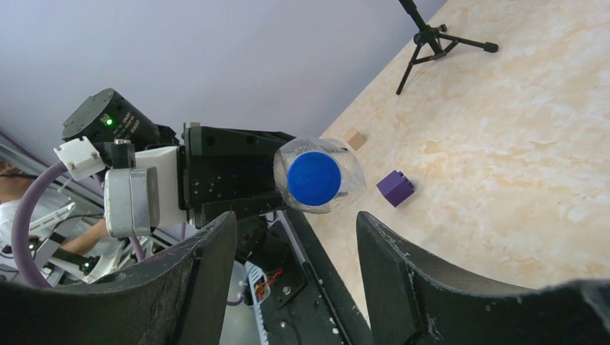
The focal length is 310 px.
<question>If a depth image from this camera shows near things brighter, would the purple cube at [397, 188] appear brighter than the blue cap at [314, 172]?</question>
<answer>no</answer>
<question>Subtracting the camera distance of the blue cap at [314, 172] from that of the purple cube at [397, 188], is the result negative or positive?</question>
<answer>positive</answer>
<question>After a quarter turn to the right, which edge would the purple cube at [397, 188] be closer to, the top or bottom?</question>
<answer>bottom</answer>
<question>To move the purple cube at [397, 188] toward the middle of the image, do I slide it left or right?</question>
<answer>left</answer>
